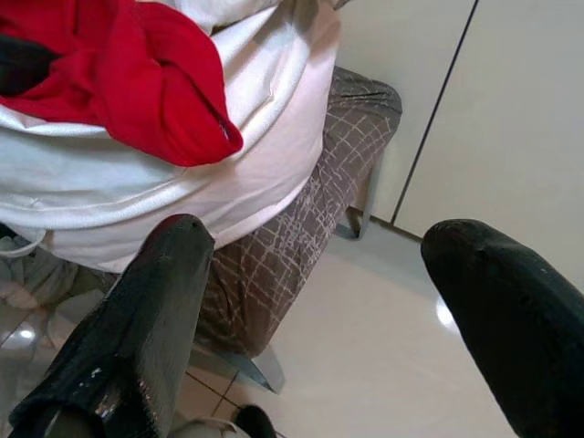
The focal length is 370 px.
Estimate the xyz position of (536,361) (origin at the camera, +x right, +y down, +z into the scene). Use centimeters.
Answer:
(4.4, 2.6, 6.5)

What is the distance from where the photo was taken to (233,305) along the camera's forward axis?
0.347m

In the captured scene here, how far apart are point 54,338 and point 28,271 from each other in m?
0.167

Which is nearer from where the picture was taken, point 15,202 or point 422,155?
point 15,202

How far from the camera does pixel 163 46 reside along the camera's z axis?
199mm

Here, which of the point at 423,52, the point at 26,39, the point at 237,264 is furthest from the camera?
the point at 423,52

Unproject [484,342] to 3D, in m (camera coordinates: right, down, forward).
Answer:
(0.043, 0.028, 0.080)

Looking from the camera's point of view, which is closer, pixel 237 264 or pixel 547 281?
pixel 547 281

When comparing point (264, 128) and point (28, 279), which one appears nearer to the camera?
point (264, 128)

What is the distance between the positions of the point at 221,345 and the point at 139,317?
314mm

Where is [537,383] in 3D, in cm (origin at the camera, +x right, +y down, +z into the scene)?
(4.5, 3.0, 6.6)

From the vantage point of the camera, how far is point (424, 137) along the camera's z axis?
0.562 metres

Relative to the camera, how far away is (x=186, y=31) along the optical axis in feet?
0.679

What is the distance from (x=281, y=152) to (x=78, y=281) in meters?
0.770

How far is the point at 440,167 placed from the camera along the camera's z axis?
1.954 feet

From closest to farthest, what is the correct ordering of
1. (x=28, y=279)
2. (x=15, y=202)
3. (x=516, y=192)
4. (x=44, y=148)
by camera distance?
(x=44, y=148)
(x=15, y=202)
(x=516, y=192)
(x=28, y=279)

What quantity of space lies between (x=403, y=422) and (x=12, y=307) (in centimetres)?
90.4

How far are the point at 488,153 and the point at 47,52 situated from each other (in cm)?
53.9

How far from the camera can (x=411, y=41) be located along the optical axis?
45.6cm

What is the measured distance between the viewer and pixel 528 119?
46.6 cm

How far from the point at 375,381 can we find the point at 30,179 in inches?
25.04

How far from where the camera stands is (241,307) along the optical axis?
346 mm

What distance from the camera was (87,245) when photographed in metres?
0.316
